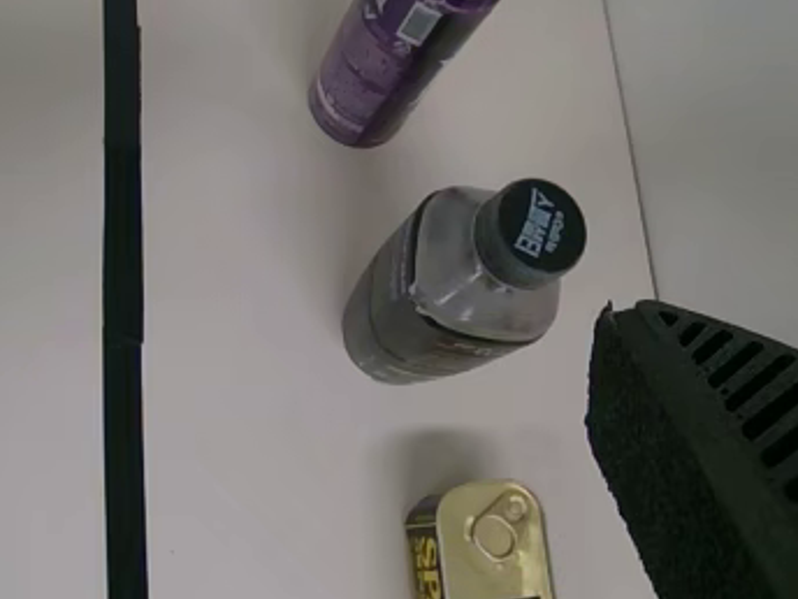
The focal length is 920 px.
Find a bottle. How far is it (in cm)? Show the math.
Position in the image: (460, 291)
Opposite edges: (429, 195), (494, 358)
Size in pixels = sqrt((494 - 429)**2 + (358 - 195)**2) = 175 px
Actual size ~ 7.4 cm
Distance = focal length * actual size / size in pixels = 920 * 7.4 / 175 = 38.9 cm
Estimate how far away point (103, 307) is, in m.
0.451
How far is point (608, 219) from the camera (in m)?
0.553
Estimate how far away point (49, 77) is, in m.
0.477
